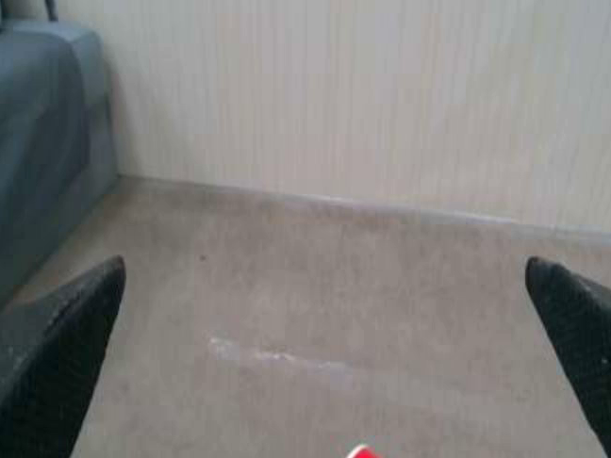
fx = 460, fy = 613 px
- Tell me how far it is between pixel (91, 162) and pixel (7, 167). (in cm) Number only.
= 29.6
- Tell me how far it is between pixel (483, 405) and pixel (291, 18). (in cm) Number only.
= 66.1
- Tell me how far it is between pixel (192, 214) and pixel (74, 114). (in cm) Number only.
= 29.0
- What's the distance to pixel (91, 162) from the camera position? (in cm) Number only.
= 103.8
